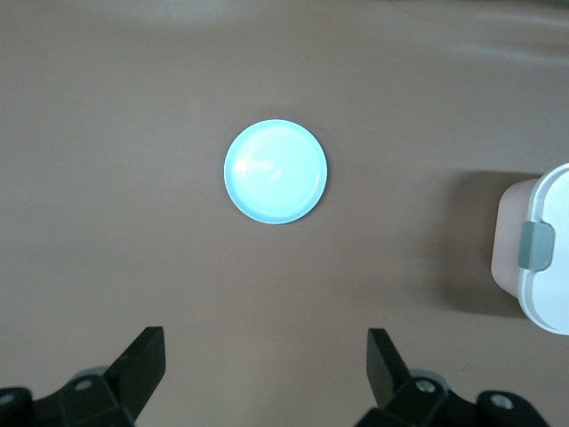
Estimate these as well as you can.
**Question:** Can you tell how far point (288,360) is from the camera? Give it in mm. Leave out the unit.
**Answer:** 657

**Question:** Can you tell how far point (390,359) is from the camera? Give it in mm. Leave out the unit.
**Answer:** 123

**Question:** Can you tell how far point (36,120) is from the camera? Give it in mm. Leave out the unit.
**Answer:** 664

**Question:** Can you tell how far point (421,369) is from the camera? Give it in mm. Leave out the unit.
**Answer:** 637

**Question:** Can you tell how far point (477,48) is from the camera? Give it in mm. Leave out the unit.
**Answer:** 590

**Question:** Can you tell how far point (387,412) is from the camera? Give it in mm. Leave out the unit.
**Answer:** 88

